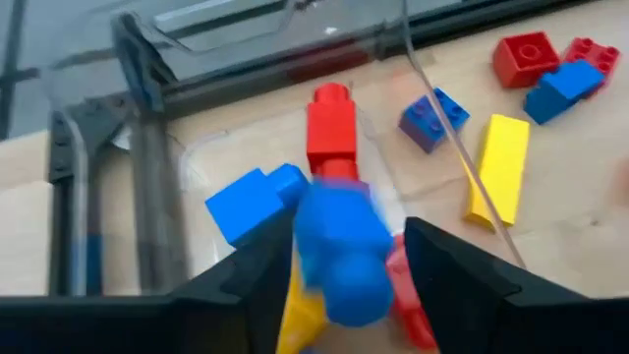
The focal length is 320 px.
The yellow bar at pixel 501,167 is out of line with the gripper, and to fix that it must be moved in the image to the left.
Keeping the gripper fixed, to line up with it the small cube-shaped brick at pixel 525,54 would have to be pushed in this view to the left.
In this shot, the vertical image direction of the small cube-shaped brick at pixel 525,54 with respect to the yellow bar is up.
